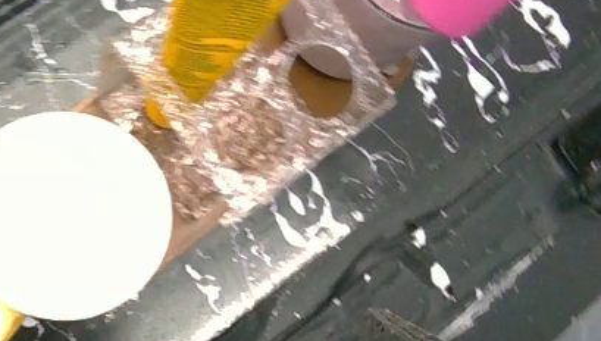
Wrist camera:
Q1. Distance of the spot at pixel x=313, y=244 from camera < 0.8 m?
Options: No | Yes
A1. Yes

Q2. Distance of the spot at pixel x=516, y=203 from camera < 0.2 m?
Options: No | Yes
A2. No

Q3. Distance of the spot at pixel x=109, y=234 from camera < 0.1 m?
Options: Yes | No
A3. No

